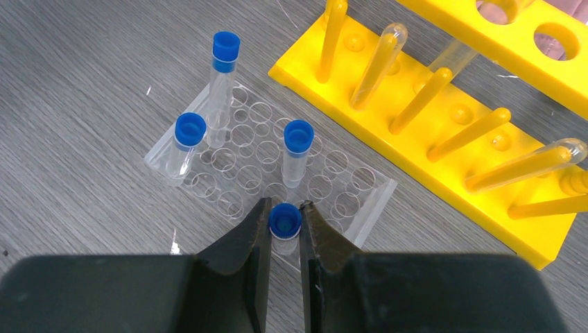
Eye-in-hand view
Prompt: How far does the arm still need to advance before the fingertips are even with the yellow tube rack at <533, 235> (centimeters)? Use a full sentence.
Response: In the gripper's forward direction, the gap from the tips to the yellow tube rack at <533, 235> measures 0.9cm.

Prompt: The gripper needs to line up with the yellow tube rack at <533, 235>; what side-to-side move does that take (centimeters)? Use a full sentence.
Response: Taken left-right from the claw, the yellow tube rack at <533, 235> is located 16.2cm right.

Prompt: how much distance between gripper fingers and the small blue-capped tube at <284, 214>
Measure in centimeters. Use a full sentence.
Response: The straight-line distance between the gripper tips and the small blue-capped tube at <284, 214> is 3.2cm.

